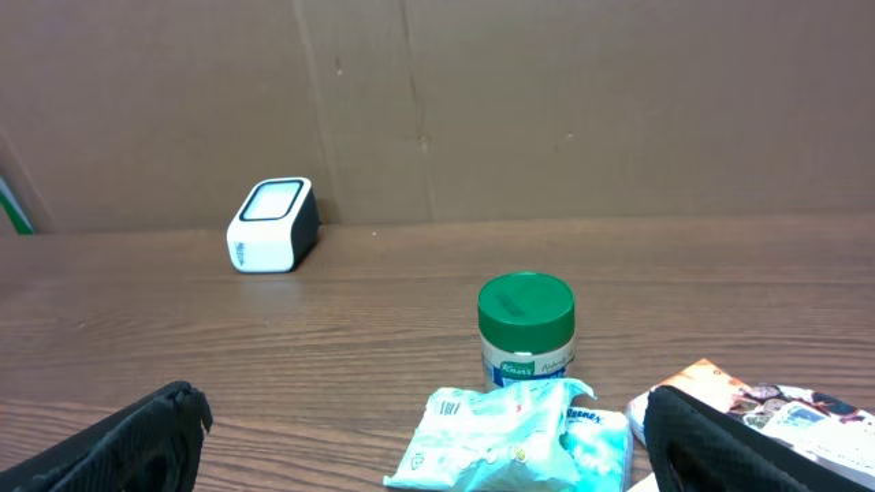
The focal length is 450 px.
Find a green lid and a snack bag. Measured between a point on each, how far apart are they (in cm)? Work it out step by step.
Green lid: pixel (527, 299), depth ≈ 29.9 cm
Snack bag: pixel (484, 446), depth ≈ 25.7 cm
Gap across the image ≈ 8.7 cm
Depth gap = 29.9 - 25.7 = 4.2 cm
Distance = √(gap across the image² + depth gap²) = √(8.7² + 4.2²) = 9.7 cm
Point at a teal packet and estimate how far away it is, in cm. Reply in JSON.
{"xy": [596, 442], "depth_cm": 25.7}
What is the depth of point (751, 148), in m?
0.520
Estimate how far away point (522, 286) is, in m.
0.313
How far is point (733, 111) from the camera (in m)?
0.508
